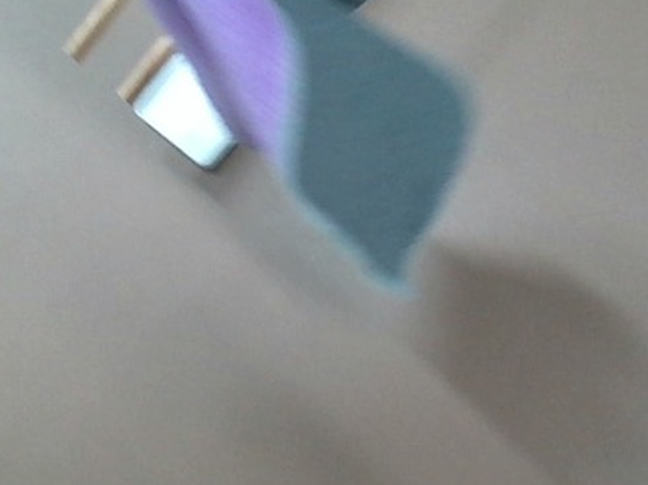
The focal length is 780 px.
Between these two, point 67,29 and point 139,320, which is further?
point 67,29

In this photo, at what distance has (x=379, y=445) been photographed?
536mm

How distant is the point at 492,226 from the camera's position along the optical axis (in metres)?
0.565

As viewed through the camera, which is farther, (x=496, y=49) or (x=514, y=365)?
(x=496, y=49)

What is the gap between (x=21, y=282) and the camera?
0.708 meters

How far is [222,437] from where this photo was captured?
0.582m

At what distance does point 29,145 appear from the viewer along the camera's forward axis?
2.503 feet

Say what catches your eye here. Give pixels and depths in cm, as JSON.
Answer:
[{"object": "towel", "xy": [300, 97], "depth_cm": 30.8}, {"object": "rack", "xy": [99, 17], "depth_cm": 60.5}]

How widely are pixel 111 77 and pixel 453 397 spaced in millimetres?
448

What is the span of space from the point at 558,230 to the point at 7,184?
0.511m

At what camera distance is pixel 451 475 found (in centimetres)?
51.0

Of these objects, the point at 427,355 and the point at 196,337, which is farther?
the point at 196,337

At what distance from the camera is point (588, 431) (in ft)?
1.603

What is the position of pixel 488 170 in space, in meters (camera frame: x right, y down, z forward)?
(0.123, -0.053, 0.583)

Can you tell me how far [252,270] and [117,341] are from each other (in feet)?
0.426

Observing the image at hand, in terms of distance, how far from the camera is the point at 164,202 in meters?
0.682

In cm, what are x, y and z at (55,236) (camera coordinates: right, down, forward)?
(-23.9, -0.4, 71.1)

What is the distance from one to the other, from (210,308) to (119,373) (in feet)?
0.305
